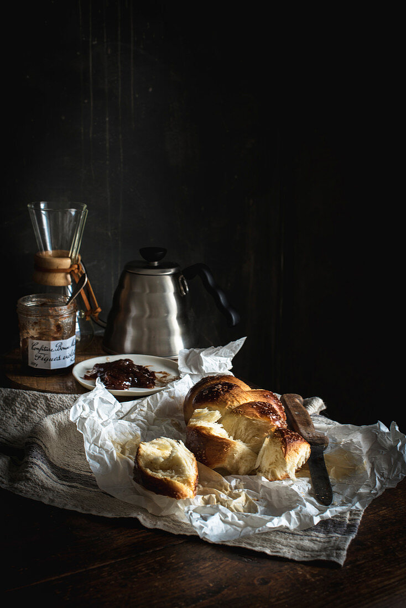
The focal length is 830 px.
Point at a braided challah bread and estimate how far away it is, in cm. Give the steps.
Position in the image: (241, 429)
Opposite edges: (186, 396), (301, 466)
Apparent size = √((301 − 186)² + (466 − 396)²) = 135 px
Physical size ≈ 16.0 cm
Depth = focal length × physical size / apparent size = 830 × 16.0 / 135 = 98.4 cm
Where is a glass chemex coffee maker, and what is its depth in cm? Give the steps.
Position in the image: (63, 260)
Opposite edges: (48, 202), (85, 346)
Apparent size = √((85 − 48)² + (346 − 202)²) = 149 px
Physical size ≈ 24.0 cm
Depth = focal length × physical size / apparent size = 830 × 24.0 / 149 = 133.7 cm
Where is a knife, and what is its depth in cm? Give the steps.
Position in the image: (315, 442)
Opposite edges: (291, 393), (331, 503)
Apparent size = √((331 − 291)² + (503 − 393)²) = 117 px
Physical size ≈ 14.2 cm
Depth = focal length × physical size / apparent size = 830 × 14.2 / 117 = 100.7 cm
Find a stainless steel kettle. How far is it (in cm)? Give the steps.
Position in the image: (157, 306)
Opposite edges: (103, 344), (210, 271)
Apparent size = √((210 − 103)² + (344 − 271)²) = 130 px
Physical size ≈ 20.9 cm
Depth = focal length × physical size / apparent size = 830 × 20.9 / 130 = 133.4 cm
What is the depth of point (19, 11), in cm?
136.6
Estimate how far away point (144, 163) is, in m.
1.523
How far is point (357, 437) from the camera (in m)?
1.041
